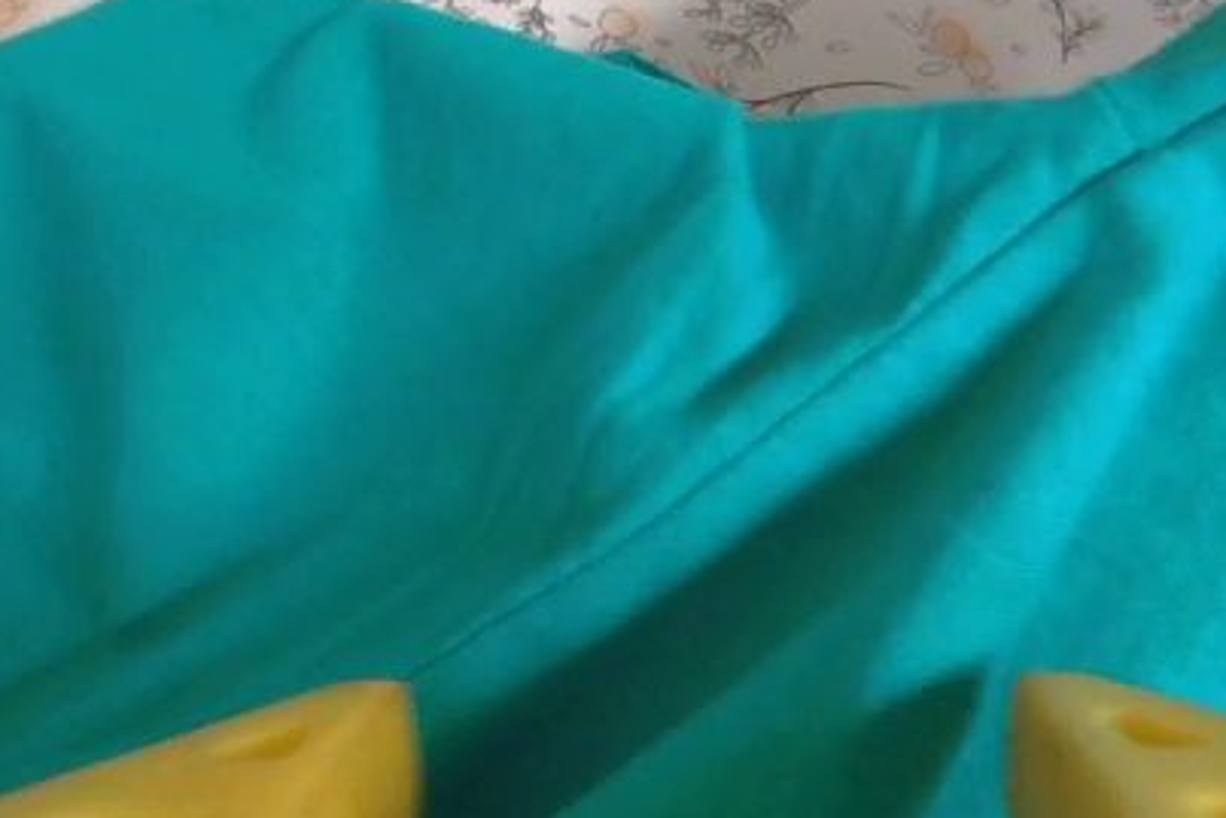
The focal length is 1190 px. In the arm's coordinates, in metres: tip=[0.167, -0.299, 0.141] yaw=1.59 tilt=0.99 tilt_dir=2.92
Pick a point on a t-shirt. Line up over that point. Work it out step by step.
T-shirt: pixel (619, 478)
Spot straight below the gripper: (711, 730)
Error right in the image ≈ -0.006 m
Error up in the image ≈ 0.023 m
Image right, in the arm's axes = (cos(yaw), sin(yaw)) = (cos(1.59), sin(1.59)) = (-0.019, 1.000)
Image up, in the arm's axes = (-sin(yaw), cos(yaw)) = (-1.000, -0.019)
Move = error right × image right + error up × image up = -0.006 × (-0.019, 1.000) + 0.023 × (-1.000, -0.019) = (-0.023, -0.006) m
New position = tip + move = (0.167, -0.299) + (-0.023, -0.006) = (0.144, -0.305) m
Distance to move = √((-0.023)² + (-0.006)²) = 0.024 m
Lined up before the move (within 0.02 m)? 0.024 ≥ 0.02, so no
